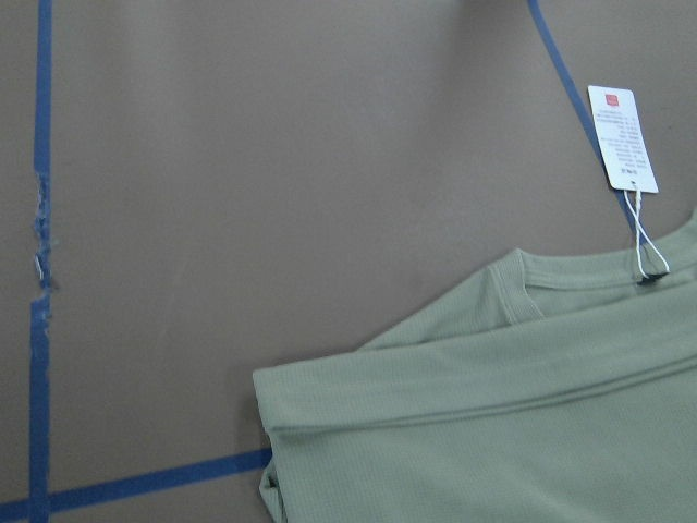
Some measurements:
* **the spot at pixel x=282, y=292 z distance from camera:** 31.4 cm
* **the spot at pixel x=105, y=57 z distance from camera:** 36.8 cm
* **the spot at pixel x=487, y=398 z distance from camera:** 30.1 cm
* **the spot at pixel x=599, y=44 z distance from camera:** 44.0 cm
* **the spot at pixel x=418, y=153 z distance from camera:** 36.9 cm
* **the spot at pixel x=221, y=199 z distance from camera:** 33.4 cm
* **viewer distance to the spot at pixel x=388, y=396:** 29.2 cm
